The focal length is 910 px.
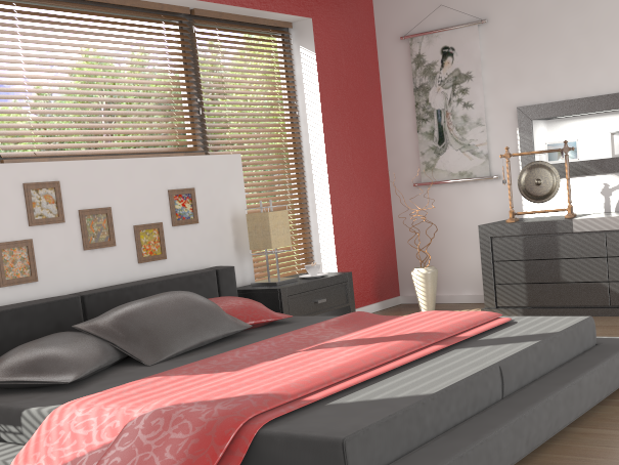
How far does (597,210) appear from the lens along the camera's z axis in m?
6.04

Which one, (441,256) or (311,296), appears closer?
(311,296)

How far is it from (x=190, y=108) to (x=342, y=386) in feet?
10.3

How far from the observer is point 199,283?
4.89m

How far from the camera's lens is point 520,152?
20.7ft

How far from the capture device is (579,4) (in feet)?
19.7

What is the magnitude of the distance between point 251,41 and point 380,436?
422 centimetres

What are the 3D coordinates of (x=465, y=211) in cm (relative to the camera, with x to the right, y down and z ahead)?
(114, -15, 663)

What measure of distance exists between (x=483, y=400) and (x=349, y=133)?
12.9ft

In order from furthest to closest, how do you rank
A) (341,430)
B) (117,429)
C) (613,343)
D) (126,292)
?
(126,292) > (613,343) > (117,429) > (341,430)

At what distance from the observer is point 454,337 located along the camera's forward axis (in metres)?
3.44

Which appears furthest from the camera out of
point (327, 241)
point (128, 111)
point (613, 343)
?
point (327, 241)

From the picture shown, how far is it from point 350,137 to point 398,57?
0.76 meters

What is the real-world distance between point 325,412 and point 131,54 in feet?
10.7

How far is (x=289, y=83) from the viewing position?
20.9 feet

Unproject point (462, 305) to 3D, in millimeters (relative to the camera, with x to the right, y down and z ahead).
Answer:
(1122, 534, 6575)

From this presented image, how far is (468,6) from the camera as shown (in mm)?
6474

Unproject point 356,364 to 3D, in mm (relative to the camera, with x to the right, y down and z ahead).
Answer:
(157, 438, 3001)

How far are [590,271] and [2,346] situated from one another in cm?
346

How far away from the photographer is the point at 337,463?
7.50 feet

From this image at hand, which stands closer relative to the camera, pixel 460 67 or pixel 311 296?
pixel 311 296

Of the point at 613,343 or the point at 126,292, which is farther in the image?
the point at 126,292

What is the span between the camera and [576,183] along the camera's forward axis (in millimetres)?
6109
